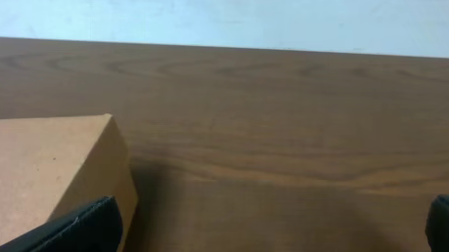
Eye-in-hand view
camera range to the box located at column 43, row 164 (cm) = 19
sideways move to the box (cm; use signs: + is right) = -14
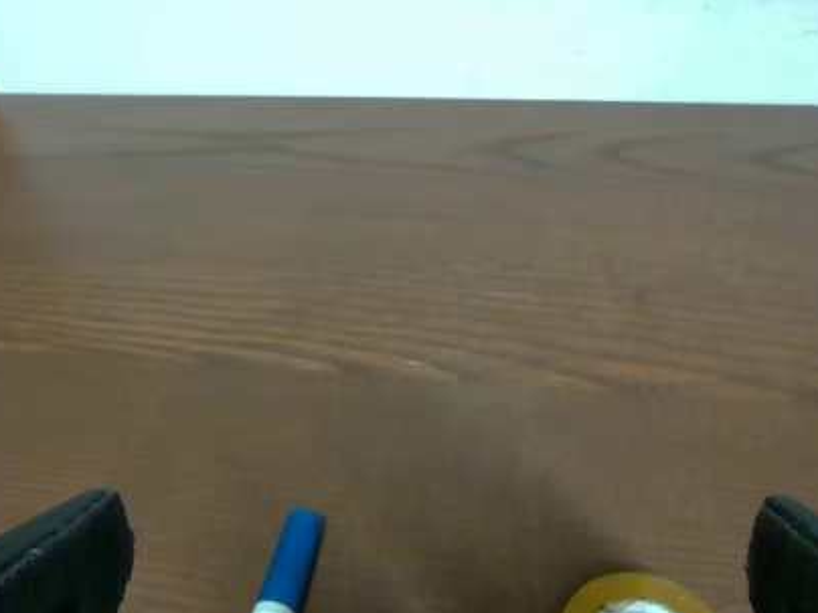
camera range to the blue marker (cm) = 23
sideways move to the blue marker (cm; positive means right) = -5
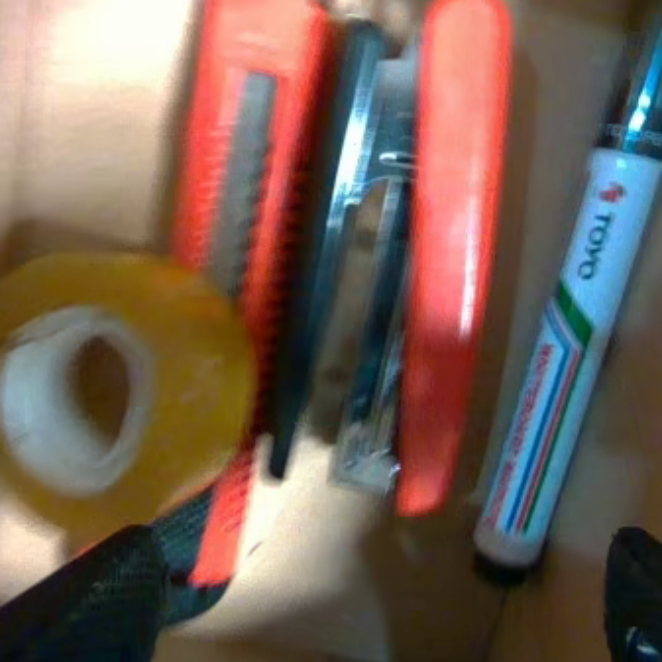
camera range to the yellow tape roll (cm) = 12
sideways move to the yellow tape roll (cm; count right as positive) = -6
